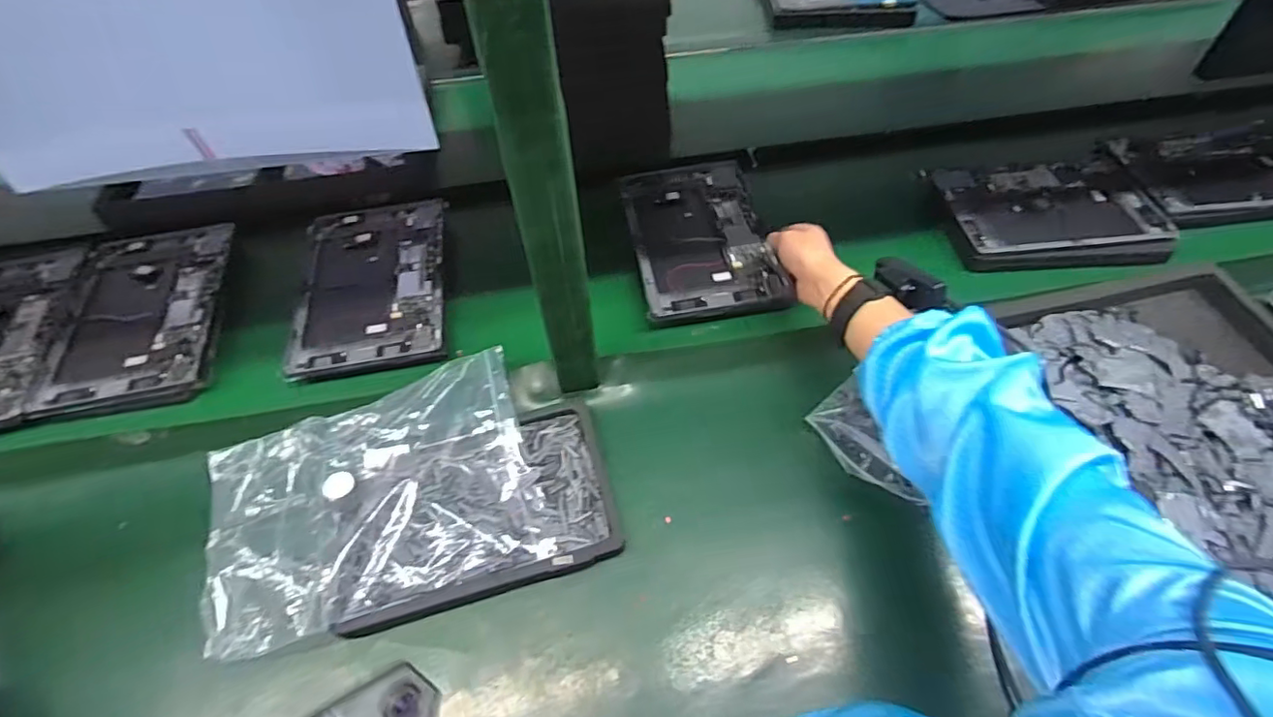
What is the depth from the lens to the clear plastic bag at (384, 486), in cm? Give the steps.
Opposite edges: (204, 638), (557, 512)
Actual size across the line of sight ≈ 33.7 cm
Size in pixels = √((557 − 204)² + (638 − 512)²) = 375 px
Focal length ≈ 570 px
Distance = focal length × actual size / size in pixels = 570 × 33.7 / 375 = 51.2 cm
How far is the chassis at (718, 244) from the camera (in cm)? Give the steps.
Opposite edges: (691, 165), (724, 316)
Actual size across the line of sight ≈ 19.6 cm
Size in pixels = √((724 − 691)² + (316 − 165)²) = 155 px
Distance = focal length × actual size / size in pixels = 570 × 19.6 / 155 = 72.1 cm
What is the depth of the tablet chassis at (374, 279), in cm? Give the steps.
Opposite edges: (366, 209), (366, 372)
Actual size across the line of sight ≈ 19.5 cm
Size in pixels = 372 − 209 = 163 px
Distance = focal length × actual size / size in pixels = 570 × 19.5 / 163 = 68.2 cm
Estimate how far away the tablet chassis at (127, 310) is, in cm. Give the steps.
Opposite edges: (23, 419), (232, 225)
Actual size across the line of sight ≈ 33.1 cm
Size in pixels = √((232 − 23)² + (419 − 225)²) = 285 px
Distance = focal length × actual size / size in pixels = 570 × 33.1 / 285 = 66.2 cm
